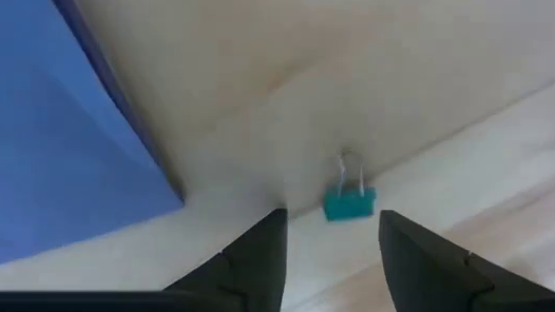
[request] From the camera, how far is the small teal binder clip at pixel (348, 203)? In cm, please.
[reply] Roughly 10.6 cm from the viewpoint.
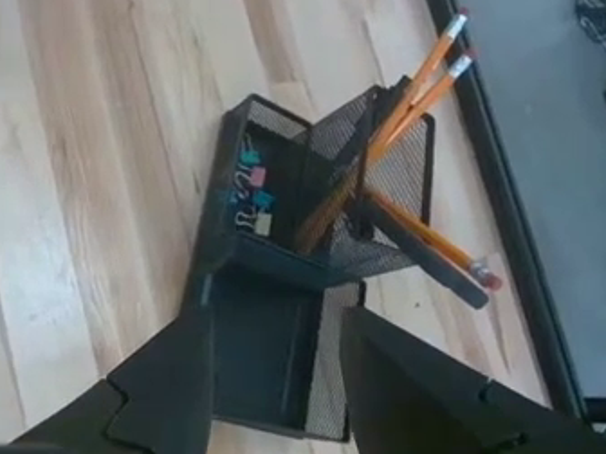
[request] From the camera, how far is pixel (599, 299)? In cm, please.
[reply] Roughly 229.2 cm from the viewpoint.
